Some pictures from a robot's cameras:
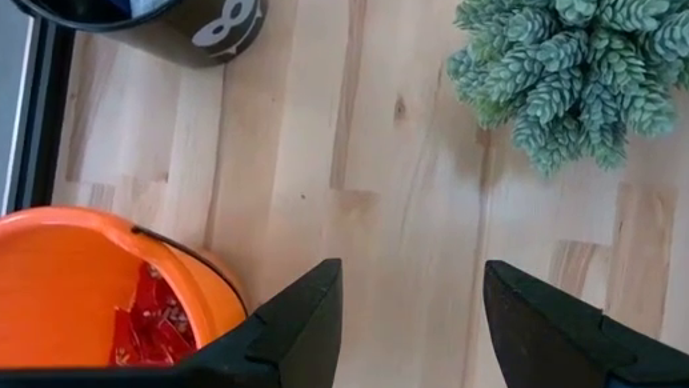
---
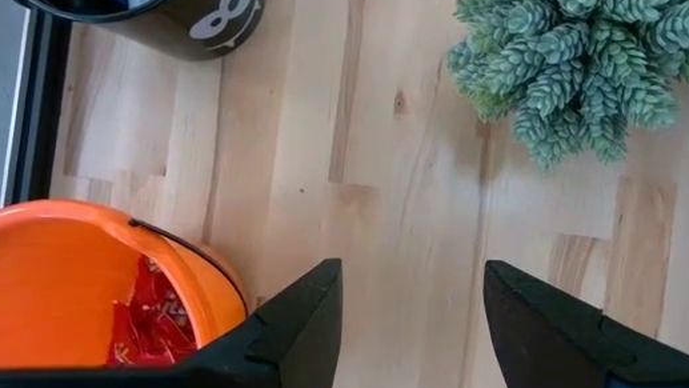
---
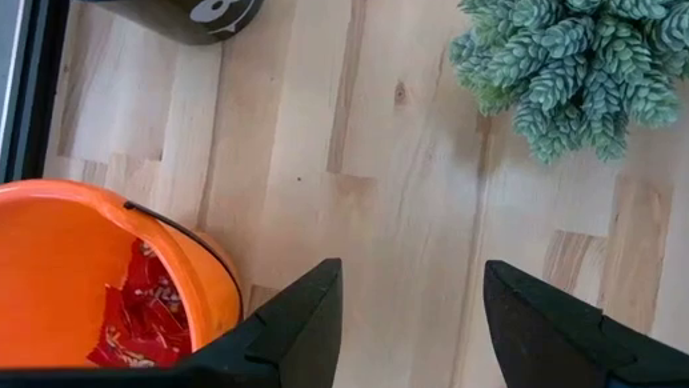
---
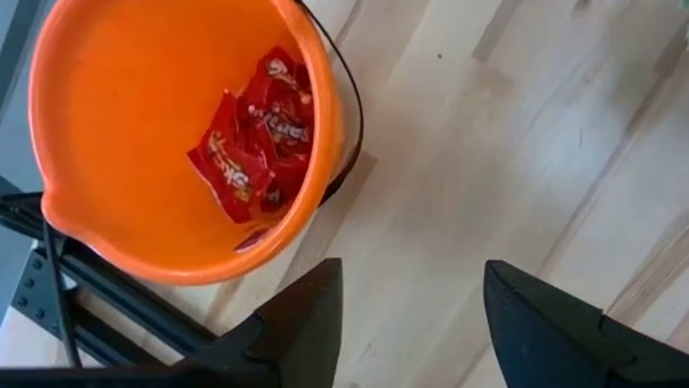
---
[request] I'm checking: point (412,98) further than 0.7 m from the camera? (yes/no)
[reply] No.
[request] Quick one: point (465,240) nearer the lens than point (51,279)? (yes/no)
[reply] Yes.
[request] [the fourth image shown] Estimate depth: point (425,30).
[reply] 0.307 m.
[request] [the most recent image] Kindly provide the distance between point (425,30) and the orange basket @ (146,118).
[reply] 0.200 m.
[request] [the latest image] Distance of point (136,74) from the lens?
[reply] 0.276 m.
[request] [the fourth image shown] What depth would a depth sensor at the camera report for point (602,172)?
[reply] 0.284 m.
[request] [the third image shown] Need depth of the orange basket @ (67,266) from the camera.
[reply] 0.294 m.
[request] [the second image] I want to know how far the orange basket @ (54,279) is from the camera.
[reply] 0.282 m.
